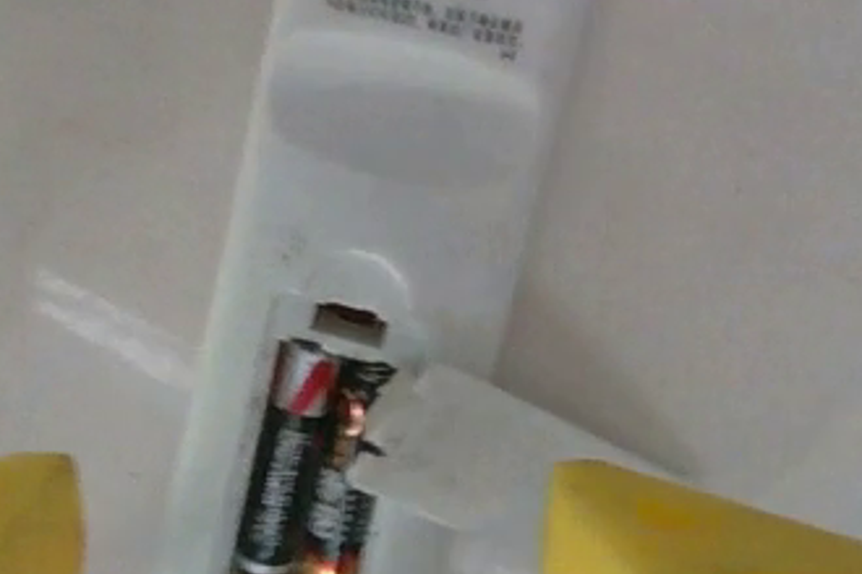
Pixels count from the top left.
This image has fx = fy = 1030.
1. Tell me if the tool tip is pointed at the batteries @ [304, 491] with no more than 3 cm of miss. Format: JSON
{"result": false}
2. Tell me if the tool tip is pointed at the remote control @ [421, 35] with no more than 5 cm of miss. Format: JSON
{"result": true}
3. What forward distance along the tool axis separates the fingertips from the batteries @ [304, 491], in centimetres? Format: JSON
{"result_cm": 5.5}
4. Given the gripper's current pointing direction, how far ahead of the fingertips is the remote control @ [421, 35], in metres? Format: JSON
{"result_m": 0.078}
